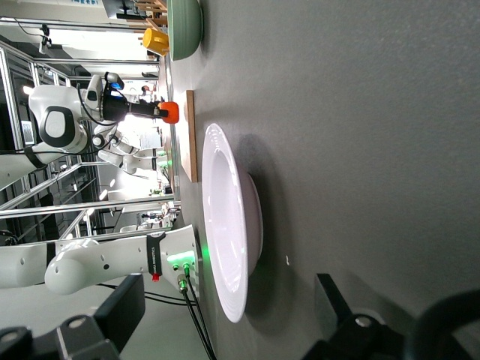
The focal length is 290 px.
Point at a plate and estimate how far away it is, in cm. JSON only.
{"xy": [232, 211], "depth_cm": 36.7}
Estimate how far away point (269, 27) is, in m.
0.239
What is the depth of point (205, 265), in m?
0.762
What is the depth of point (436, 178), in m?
0.107
